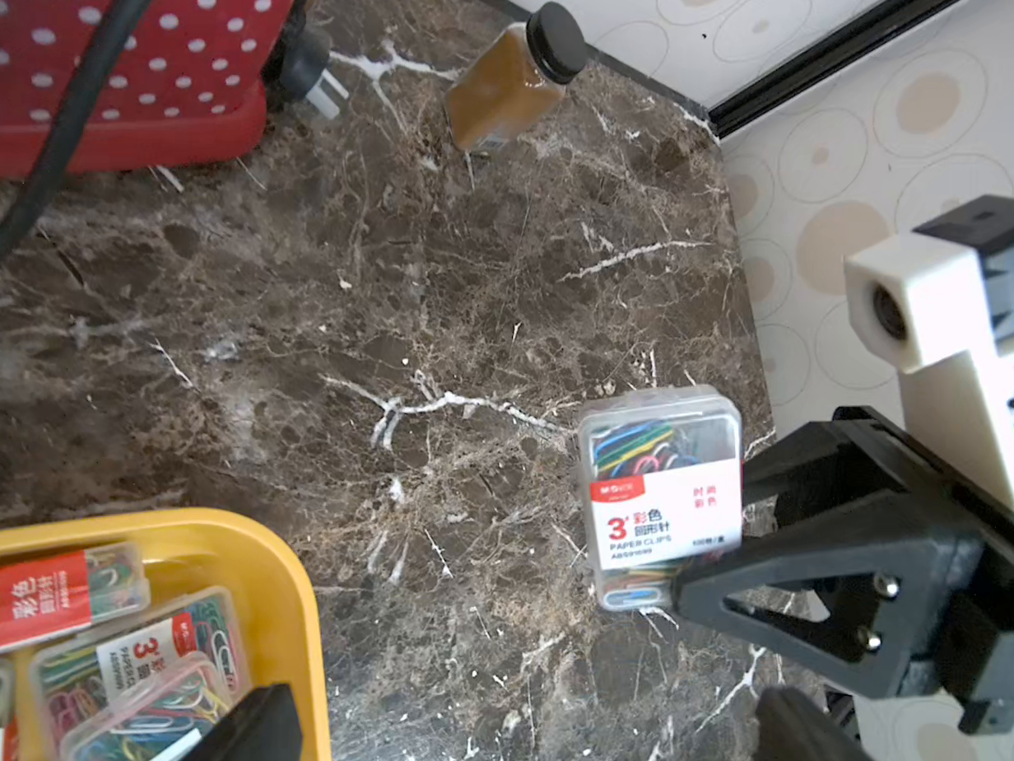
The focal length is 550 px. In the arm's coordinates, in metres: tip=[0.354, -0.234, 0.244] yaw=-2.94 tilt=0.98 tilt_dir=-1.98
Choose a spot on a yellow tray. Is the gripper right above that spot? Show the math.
Yellow tray: at (276, 600)
Where the gripper would land: (225, 627)
Error right in the image ≈ 0.014 m
Error up in the image ≈ 0.010 m
Image right, in the arm's axes = (cos(yaw), sin(yaw)) = (cos(-2.94), sin(-2.94)) = (-0.980, -0.200)
Image up, in the arm's axes = (-sin(yaw), cos(yaw)) = (0.200, -0.980)
Move = error right · image right + error up · image up = 0.014 · (-0.980, -0.200) + 0.010 · (0.200, -0.980) = (-0.012, -0.013) m
New position = tip + move = (0.354, -0.234) + (-0.012, -0.013) = (0.342, -0.247) m
Length of the move = √((-0.012)² + (-0.013)²) = 0.018 m
Lined up (within 0.02 m)? 0.018 < 0.02, so yes
